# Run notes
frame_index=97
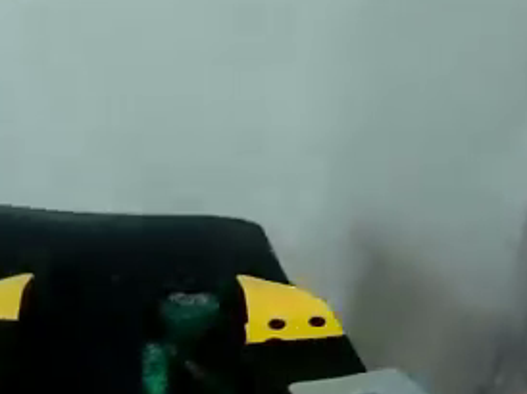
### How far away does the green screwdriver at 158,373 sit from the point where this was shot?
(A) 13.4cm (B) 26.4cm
B

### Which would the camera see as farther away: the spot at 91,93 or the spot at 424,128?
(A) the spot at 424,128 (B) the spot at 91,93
A

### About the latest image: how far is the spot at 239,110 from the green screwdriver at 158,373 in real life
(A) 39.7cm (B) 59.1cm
A

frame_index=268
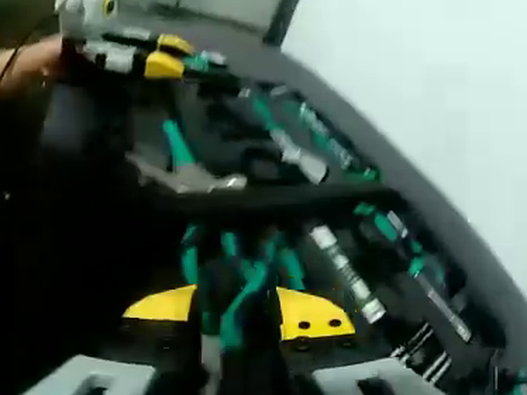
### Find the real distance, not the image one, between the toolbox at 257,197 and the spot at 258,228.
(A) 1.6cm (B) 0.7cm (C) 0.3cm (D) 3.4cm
D

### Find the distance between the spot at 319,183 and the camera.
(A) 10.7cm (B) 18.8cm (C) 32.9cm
C

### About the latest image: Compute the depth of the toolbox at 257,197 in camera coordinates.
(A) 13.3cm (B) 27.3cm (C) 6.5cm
B

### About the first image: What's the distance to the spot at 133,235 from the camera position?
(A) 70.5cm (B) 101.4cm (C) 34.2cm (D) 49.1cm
D

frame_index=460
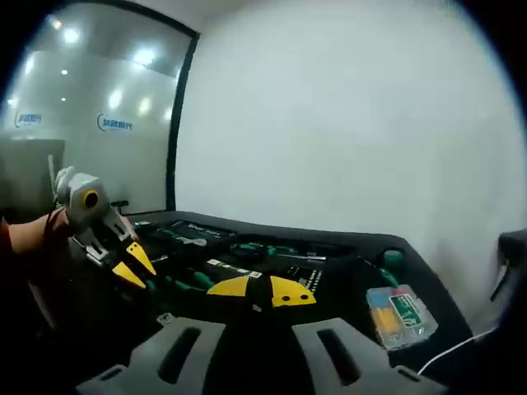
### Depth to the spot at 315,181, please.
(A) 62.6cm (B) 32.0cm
A

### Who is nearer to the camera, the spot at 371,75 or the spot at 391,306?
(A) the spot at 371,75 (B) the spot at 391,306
B

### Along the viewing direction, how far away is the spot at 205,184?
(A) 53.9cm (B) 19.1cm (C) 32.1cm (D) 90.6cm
D

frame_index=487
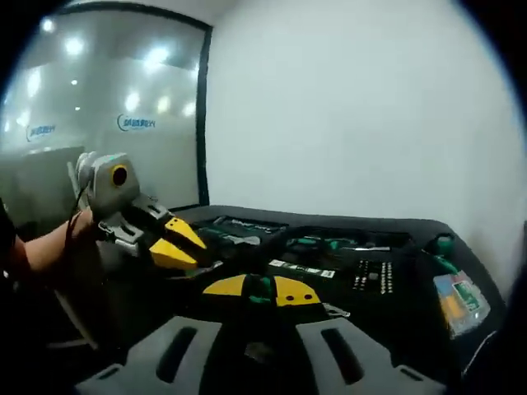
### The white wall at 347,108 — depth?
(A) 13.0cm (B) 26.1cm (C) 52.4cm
C

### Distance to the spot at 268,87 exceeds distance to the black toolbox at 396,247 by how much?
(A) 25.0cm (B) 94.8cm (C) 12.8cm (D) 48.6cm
D

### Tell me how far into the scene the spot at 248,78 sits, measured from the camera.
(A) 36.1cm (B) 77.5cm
B

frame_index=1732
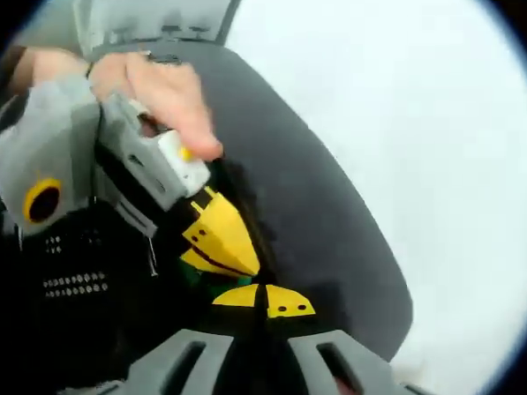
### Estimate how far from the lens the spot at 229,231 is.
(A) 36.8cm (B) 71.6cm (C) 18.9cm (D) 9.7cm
D

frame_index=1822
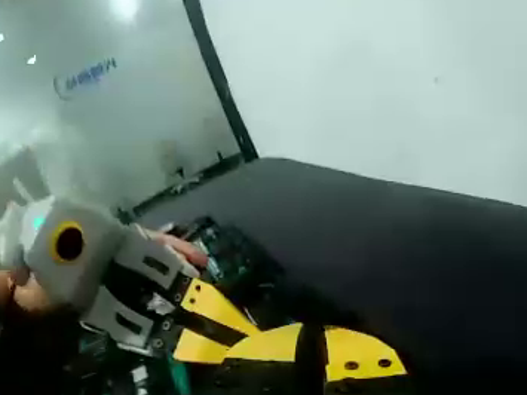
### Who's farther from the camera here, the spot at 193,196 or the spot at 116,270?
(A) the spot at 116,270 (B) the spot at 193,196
B

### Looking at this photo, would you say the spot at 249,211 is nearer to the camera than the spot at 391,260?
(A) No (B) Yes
A

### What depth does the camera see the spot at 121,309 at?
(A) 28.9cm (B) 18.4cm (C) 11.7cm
B

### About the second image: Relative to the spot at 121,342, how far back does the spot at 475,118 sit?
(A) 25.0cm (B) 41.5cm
B

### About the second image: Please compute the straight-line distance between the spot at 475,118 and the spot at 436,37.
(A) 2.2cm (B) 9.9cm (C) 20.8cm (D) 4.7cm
C

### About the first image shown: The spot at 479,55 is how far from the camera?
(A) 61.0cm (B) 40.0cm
A

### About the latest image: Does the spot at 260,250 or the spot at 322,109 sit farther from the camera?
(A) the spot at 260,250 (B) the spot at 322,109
B

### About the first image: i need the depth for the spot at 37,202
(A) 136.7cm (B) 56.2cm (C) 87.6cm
B

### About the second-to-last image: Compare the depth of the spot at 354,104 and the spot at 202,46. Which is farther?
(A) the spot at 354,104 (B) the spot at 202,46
B

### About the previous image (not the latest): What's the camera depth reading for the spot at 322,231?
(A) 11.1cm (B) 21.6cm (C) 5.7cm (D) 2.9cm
B

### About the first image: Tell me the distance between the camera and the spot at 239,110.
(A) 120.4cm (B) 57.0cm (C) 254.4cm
B

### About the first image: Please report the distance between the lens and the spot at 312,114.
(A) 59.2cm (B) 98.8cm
A

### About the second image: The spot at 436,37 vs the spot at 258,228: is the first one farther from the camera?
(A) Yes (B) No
A

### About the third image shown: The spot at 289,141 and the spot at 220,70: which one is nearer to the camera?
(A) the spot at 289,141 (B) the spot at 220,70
A

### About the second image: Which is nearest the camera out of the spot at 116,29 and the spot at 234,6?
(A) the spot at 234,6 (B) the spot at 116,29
B

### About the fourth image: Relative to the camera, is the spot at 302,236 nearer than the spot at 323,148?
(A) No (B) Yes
B

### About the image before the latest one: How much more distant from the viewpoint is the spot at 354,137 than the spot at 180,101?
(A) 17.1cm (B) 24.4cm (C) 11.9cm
B

